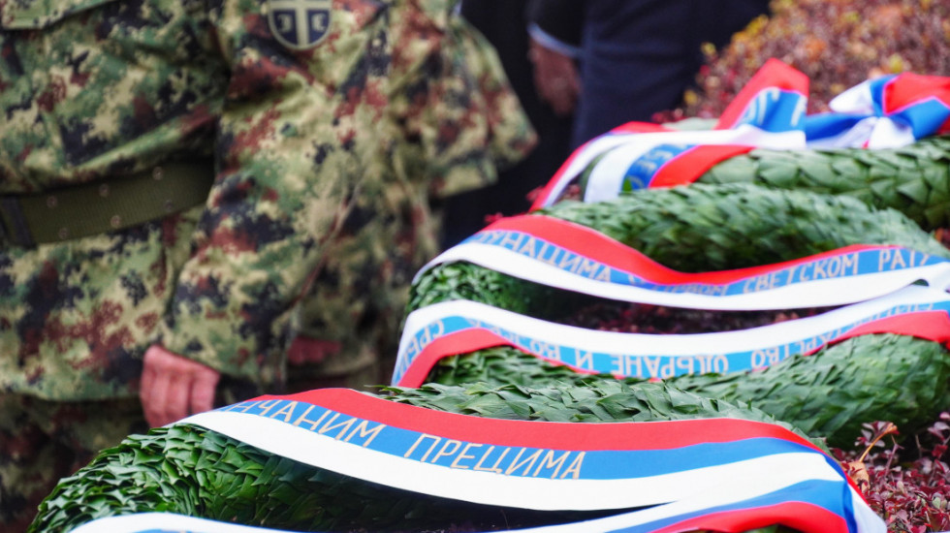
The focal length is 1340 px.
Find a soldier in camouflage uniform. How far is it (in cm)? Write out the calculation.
Position in the image: (404, 220)
Edges: (308, 389), (494, 54)
Size in the image = √((494 − 308)² + (389 − 54)²) = 383 px
Physical size ≈ 52.0 cm
Distance from the camera = focal length × physical size / size in the image = 1340 × 52.0 / 383 = 181.9 cm
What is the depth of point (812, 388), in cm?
104.3
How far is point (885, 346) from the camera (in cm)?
106.2
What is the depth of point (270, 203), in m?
1.384
